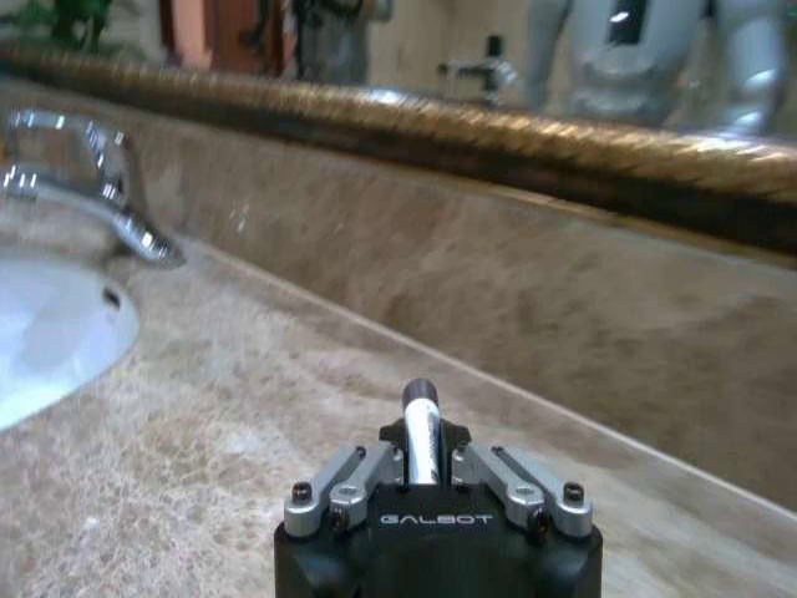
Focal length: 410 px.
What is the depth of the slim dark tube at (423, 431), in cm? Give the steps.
Real size: about 1.7 cm
Edge pixels: (404, 433), (440, 430)
Size in the image = sqrt((440 - 404)^2 + (433 - 430)^2) = 36 px
Distance from the camera = focal length * real size / size in the image = 410 * 1.7 / 36 = 19.4 cm
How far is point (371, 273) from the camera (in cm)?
43.2
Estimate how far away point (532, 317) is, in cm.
35.0
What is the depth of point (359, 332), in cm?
42.7
